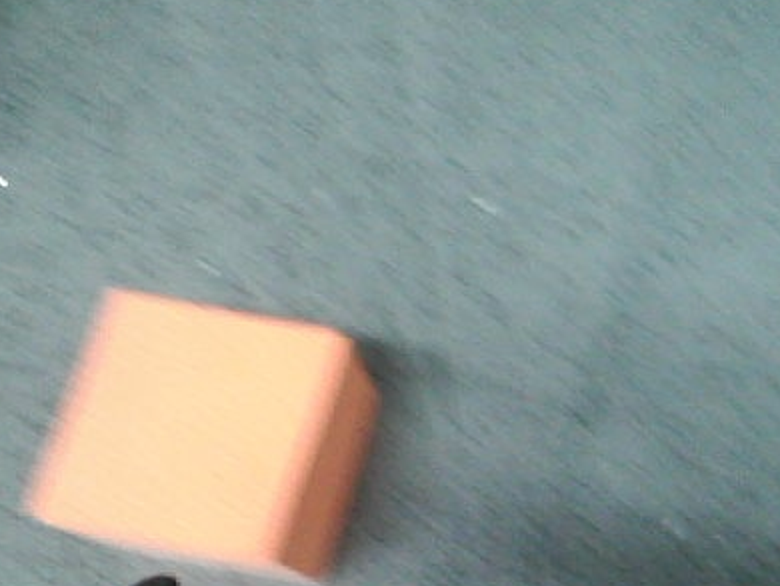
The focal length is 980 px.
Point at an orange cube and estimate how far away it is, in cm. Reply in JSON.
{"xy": [211, 439], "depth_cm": 23.8}
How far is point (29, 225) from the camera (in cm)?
32.4
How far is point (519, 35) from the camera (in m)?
0.344
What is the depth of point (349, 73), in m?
0.340
